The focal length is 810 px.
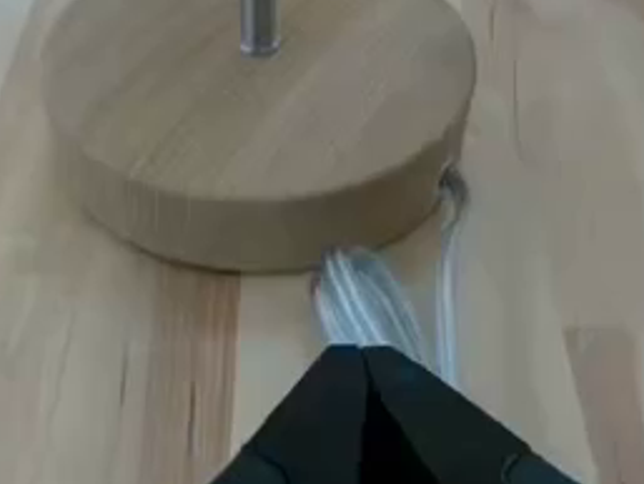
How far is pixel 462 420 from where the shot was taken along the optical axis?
8.1cm

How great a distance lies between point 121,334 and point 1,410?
0.04 metres

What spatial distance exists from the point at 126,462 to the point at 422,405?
0.452 feet

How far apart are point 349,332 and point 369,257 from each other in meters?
0.02

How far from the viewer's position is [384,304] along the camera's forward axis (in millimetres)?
212

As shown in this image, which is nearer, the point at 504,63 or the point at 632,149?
the point at 632,149

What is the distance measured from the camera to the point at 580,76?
309mm

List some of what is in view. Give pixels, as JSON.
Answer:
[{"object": "clear plastic cord", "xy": [372, 292]}]

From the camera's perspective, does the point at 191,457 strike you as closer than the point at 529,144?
Yes

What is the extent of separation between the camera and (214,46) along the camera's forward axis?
259 mm

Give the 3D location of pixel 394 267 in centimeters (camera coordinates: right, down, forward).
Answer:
(2.1, 0.7, 24.4)

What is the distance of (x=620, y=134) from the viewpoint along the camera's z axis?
11.37 inches

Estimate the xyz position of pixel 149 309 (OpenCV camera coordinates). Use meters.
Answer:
(-0.050, 0.020, 0.233)

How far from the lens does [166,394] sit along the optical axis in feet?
0.71

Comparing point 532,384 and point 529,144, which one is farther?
point 529,144

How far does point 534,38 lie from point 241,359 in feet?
0.60

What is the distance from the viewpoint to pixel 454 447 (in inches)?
2.93

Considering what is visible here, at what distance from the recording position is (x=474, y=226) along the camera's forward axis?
25.8 centimetres
